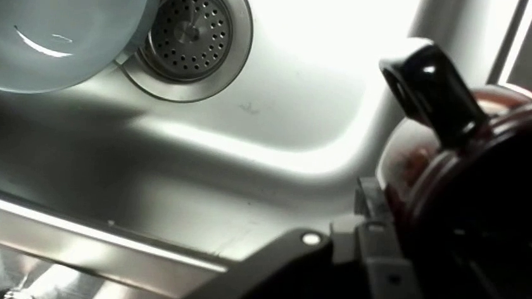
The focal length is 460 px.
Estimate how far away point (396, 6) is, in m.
0.364
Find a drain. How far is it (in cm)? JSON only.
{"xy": [190, 35], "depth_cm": 38.2}
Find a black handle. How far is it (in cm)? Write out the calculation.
Position in the image: (424, 79)
Endpoints: (404, 50), (464, 142)
Size in the image = √((464 - 404)² + (142 - 50)²) = 110 px
True size ≈ 3.3 cm
Depth = focal length × true size / size in the image = 460 × 3.3 / 110 = 13.8 cm
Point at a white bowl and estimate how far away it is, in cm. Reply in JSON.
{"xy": [30, 9], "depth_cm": 37.2}
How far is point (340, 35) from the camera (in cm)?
37.2
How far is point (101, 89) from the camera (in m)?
0.394
